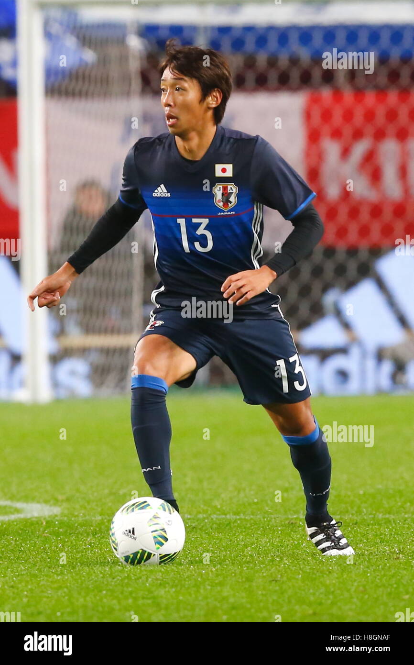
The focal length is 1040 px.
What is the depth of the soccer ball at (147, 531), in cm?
372.1
